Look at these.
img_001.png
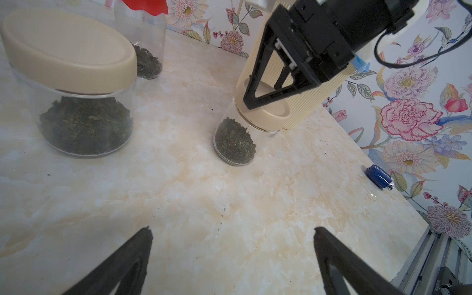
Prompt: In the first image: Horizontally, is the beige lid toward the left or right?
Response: left

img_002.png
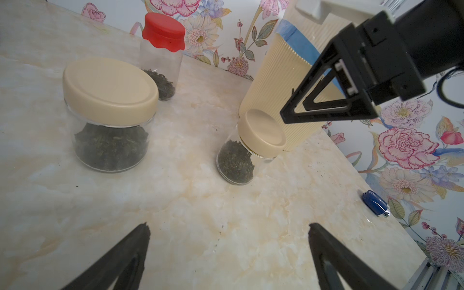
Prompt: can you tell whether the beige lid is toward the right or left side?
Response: left

